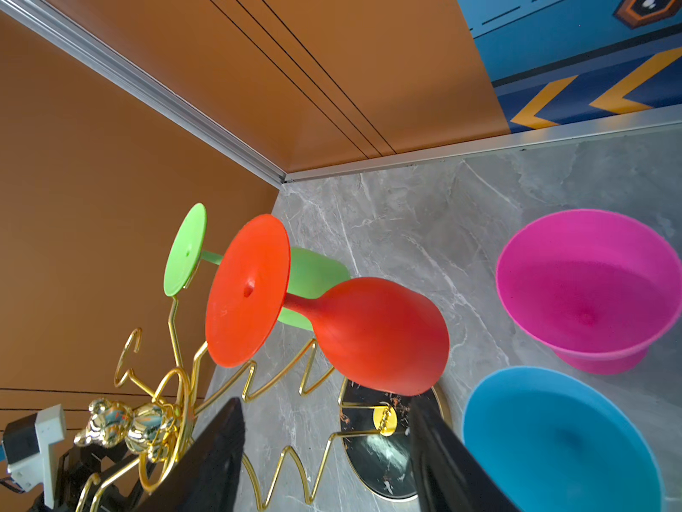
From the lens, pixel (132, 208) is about 62 cm away.
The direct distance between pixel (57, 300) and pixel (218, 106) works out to 50 cm.
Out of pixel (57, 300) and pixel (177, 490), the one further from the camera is pixel (57, 300).
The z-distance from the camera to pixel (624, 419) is 15 cm.
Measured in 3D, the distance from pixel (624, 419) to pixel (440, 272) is 27 cm.
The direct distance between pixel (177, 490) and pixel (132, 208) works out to 73 cm.
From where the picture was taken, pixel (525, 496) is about 19 cm away.
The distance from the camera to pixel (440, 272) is 41 cm.
